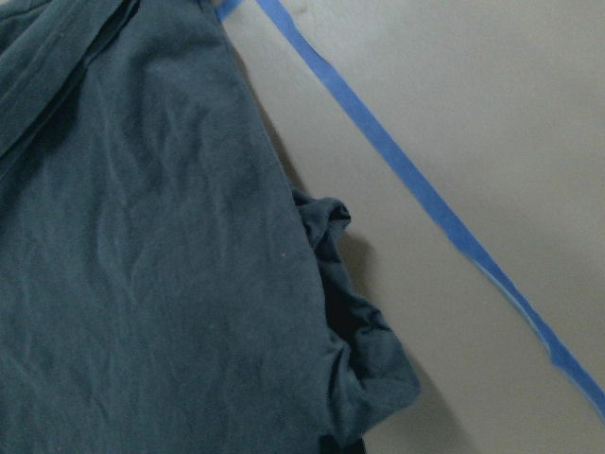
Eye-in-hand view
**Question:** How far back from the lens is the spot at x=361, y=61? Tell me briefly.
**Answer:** Roughly 22.9 cm.

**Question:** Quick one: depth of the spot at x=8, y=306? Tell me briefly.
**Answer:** Roughly 27.2 cm from the viewpoint.

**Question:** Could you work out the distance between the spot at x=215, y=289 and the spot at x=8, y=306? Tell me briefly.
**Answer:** It comes to 15.0 cm.

